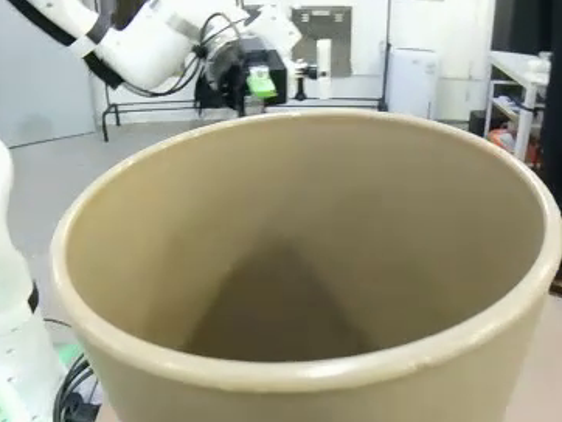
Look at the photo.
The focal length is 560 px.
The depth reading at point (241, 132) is 12.3 cm.
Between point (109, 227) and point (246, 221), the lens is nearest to point (109, 227).
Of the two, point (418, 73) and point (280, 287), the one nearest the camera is point (280, 287).
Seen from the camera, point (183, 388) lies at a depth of 6.2 cm.
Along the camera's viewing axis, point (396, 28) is 375.1 cm out.
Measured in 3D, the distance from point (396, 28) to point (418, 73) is 38.7 cm.
